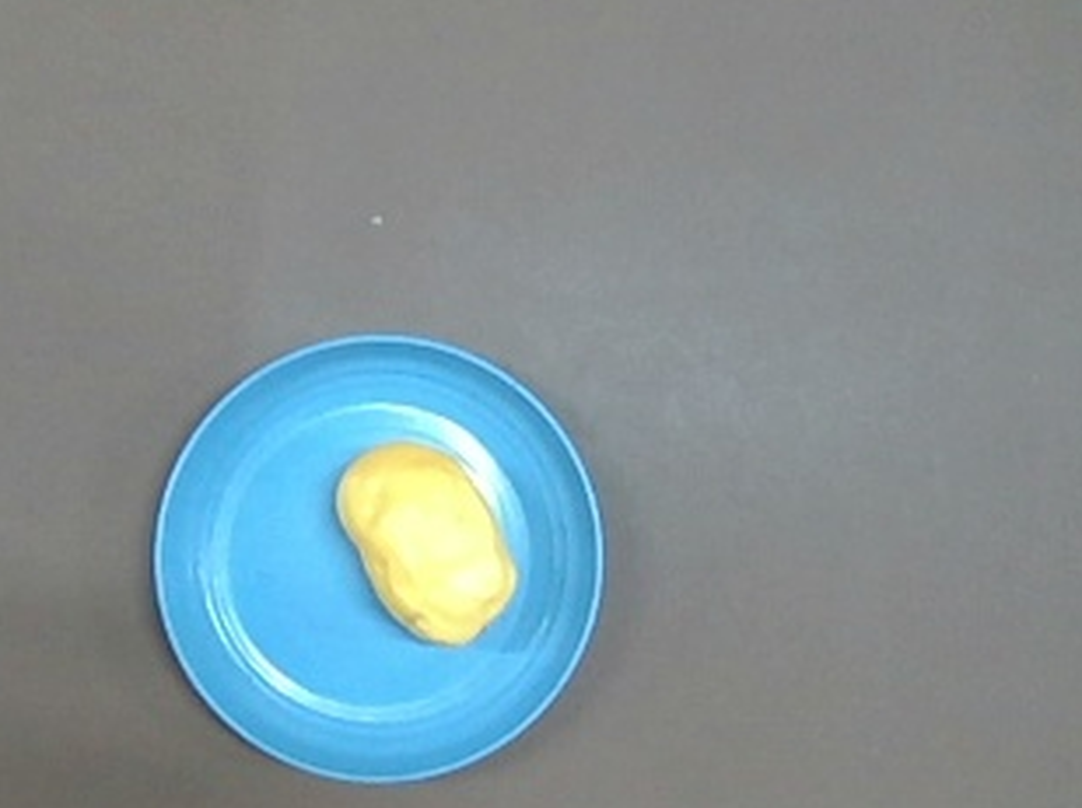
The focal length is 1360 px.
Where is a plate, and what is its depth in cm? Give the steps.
Location: (278, 624)
Endpoints: (155, 559), (600, 559)
Size in the image = 600 − 155 = 445 px
Actual size ≈ 19.5 cm
Depth = focal length × actual size ÷ size in the image = 1360 × 19.5 ÷ 445 = 59.6 cm
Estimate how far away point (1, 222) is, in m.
0.61
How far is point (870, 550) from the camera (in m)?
0.62
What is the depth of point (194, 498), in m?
0.59
